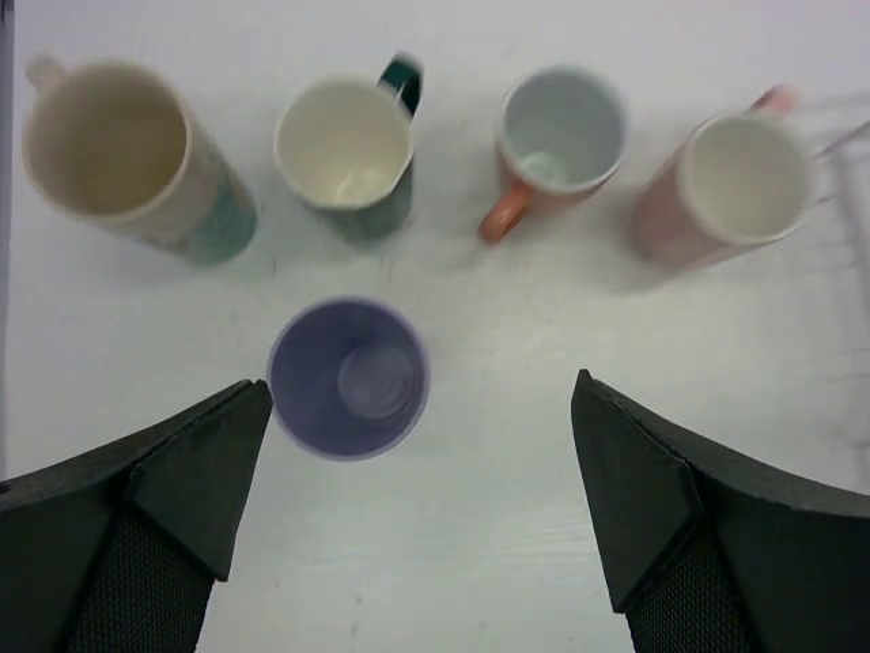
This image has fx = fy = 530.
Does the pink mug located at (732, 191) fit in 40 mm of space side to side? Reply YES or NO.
NO

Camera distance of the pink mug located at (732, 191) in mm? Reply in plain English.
The camera's distance to the pink mug located at (732, 191) comes out to 349 mm.

